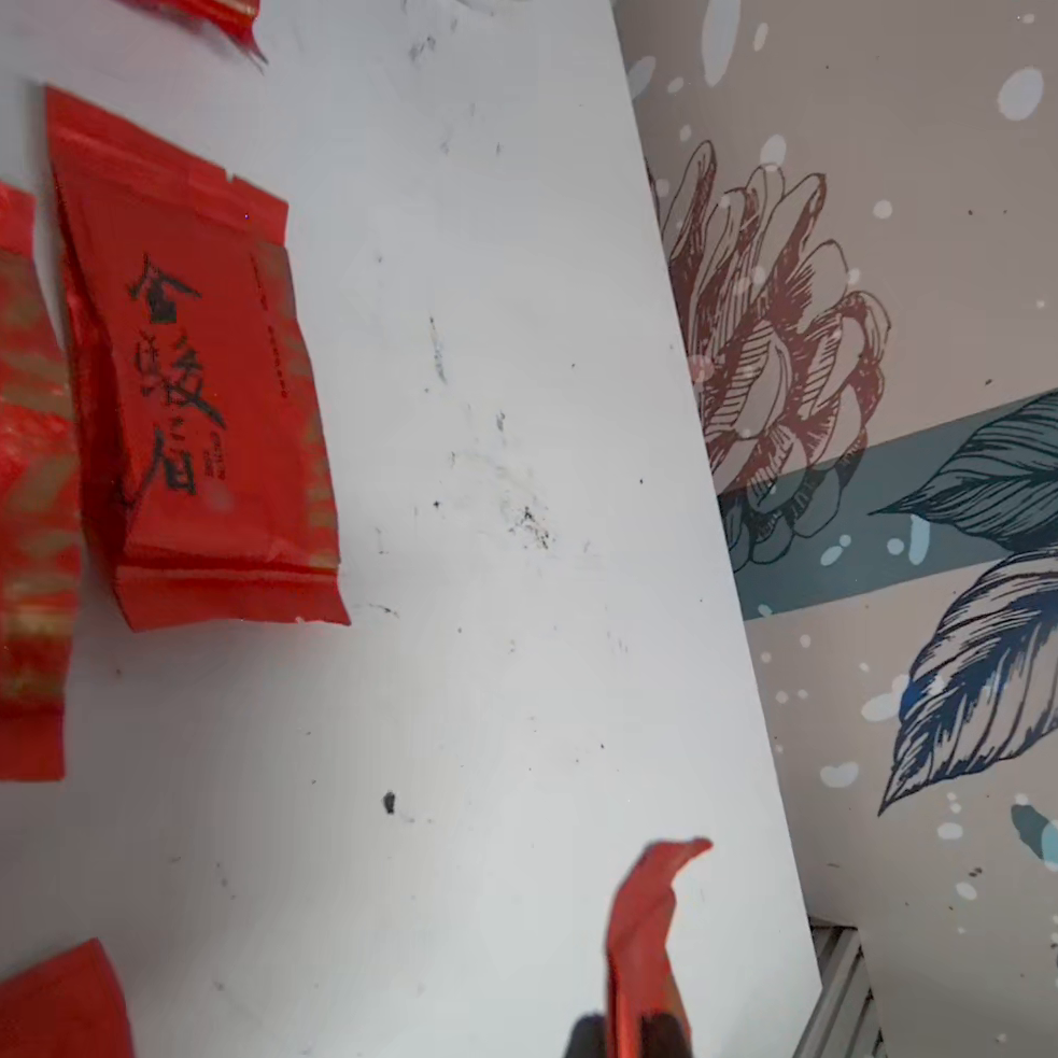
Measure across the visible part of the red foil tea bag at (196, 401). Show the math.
Actual span ≈ 10.4 cm
Endpoints: (165, 143), (222, 617)
Span in pixels = √((222 − 165)² + (617 − 143)²) = 477 px
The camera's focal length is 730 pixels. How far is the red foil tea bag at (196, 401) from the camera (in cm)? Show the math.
Depth = focal length × actual span / span in pixels = 730 × 10.4 / 477 = 15.9 cm
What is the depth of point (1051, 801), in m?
0.448
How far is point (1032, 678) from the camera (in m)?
0.443
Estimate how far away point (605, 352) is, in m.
0.352
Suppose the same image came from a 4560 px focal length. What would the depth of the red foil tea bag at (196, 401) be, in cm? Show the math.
Depth = focal length × actual span / span in pixels = 4560 × 10.4 / 477 = 99.4 cm
